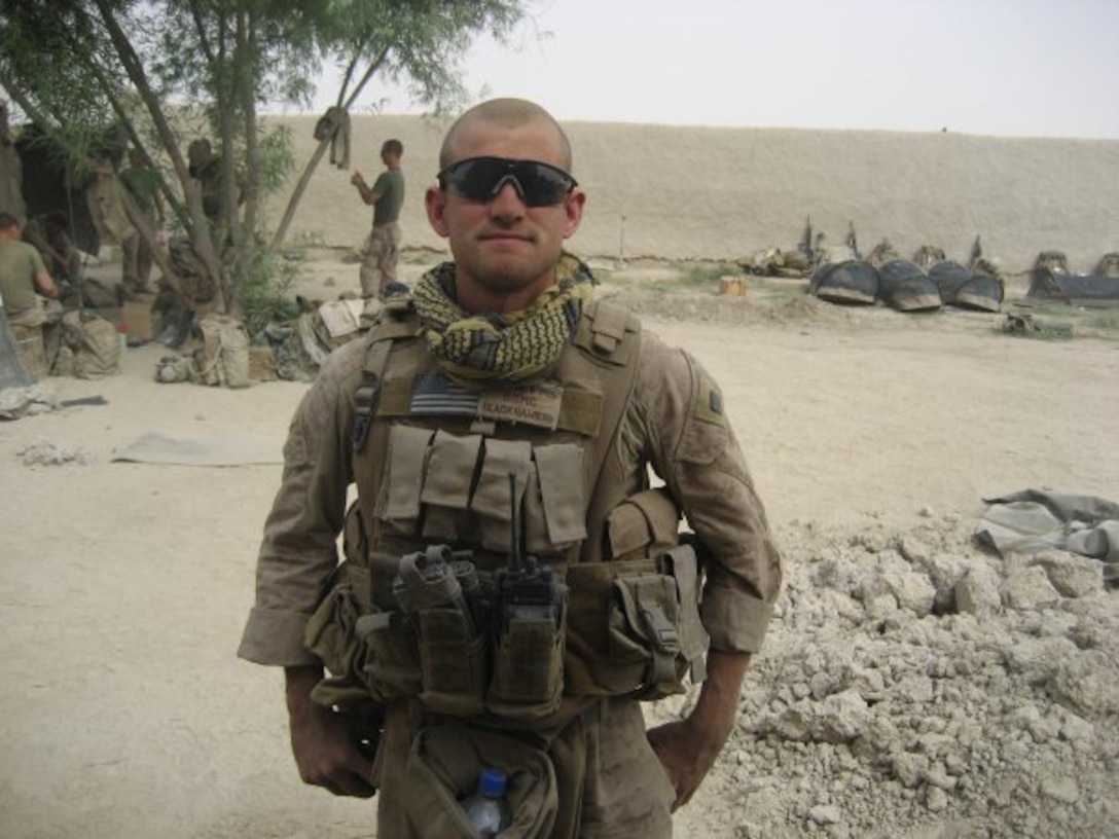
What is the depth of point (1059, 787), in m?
2.64
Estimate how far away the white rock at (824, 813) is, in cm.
282.2
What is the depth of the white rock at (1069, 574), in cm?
377.1
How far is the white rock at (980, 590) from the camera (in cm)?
362.3
